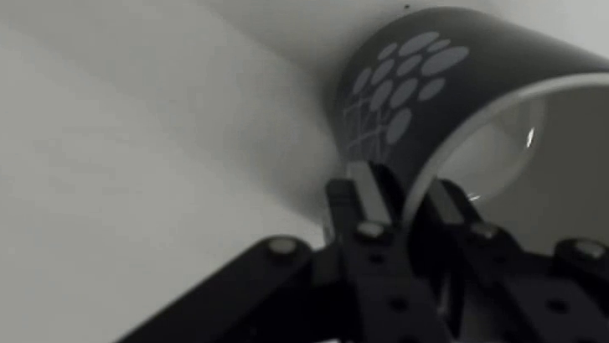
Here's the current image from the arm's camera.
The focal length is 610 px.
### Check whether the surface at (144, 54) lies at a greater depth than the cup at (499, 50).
yes

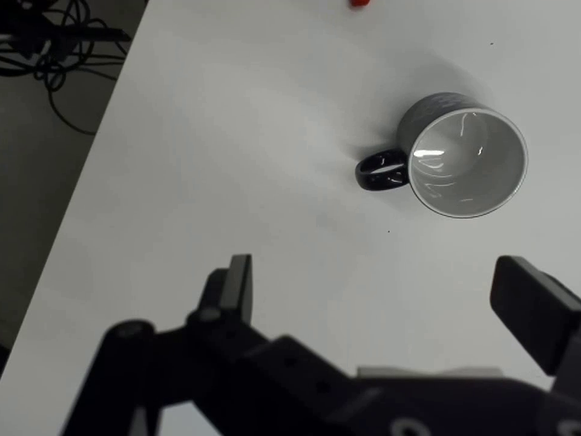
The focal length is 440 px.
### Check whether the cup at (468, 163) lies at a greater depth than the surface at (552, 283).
yes

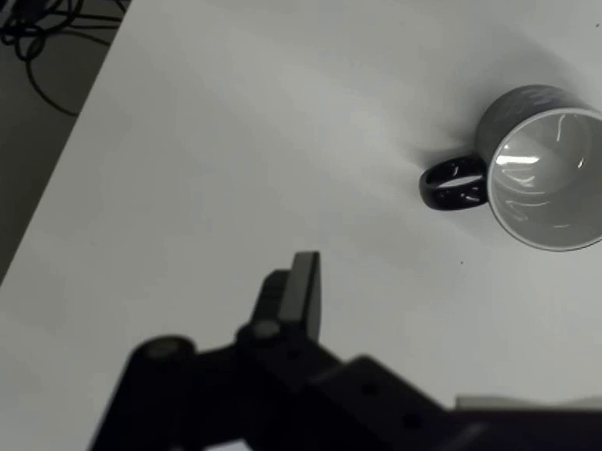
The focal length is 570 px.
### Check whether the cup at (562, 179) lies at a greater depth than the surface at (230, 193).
no

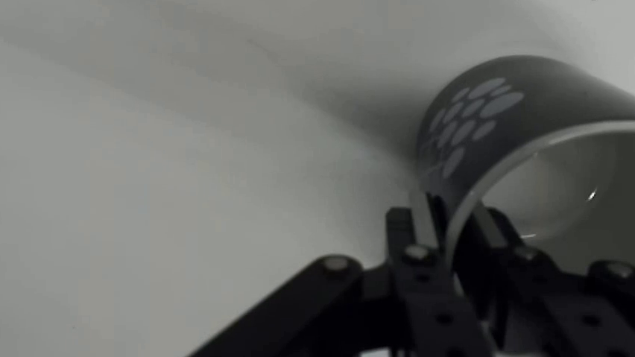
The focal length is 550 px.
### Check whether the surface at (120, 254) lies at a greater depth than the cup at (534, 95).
yes

